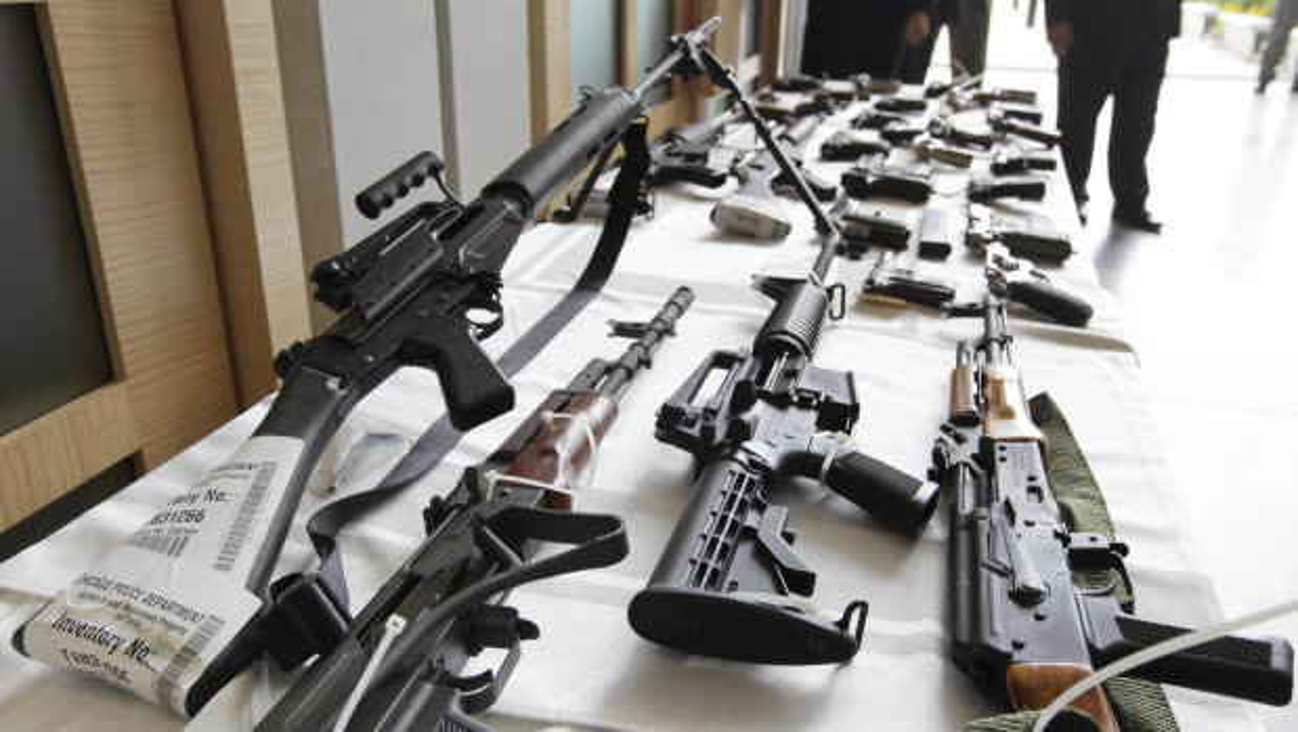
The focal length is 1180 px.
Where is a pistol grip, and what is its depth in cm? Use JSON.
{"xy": [460, 372], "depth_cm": 114.2}
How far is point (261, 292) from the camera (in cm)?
163.8
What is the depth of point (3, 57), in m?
1.300
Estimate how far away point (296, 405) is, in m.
1.066
